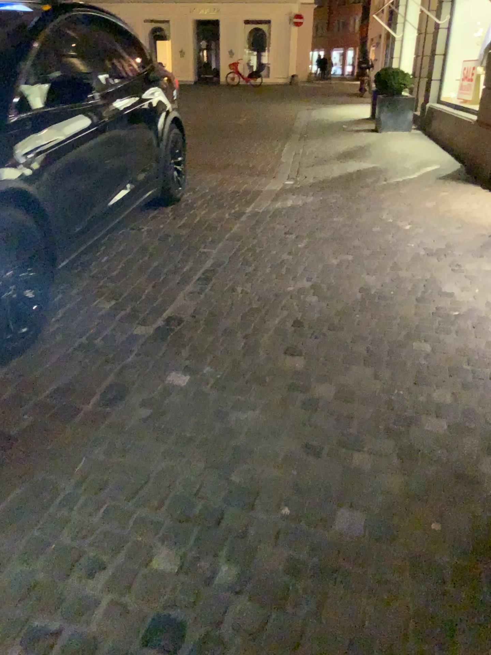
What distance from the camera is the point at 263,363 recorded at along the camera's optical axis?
2.62 m

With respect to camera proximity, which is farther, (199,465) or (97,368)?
(97,368)

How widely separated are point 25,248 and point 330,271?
1.99m

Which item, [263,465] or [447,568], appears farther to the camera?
[263,465]

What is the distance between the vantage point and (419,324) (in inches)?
118

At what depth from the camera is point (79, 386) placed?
2.41 meters

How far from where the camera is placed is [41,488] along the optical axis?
1.84m

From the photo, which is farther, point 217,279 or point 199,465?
point 217,279

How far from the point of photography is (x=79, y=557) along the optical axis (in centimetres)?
160

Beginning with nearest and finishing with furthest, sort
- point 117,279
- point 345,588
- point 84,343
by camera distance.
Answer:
point 345,588 → point 84,343 → point 117,279

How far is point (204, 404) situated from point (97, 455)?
0.51 m

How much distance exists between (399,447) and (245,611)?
2.94 feet

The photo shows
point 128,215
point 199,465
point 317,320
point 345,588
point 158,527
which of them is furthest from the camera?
point 128,215

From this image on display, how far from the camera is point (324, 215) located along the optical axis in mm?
4996

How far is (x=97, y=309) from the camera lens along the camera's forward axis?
3.08 meters

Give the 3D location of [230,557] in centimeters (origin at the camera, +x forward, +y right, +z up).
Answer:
(161, -4, -70)

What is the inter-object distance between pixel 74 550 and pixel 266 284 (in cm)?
220

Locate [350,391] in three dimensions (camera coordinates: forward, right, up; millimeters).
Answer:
(2416, 472, -317)

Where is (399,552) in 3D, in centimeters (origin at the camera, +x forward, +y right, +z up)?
(162, 46, -69)

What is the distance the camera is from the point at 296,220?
4.84m

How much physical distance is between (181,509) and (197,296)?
5.59ft

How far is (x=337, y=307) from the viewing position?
322cm

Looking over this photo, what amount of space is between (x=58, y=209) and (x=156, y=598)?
2.20 metres
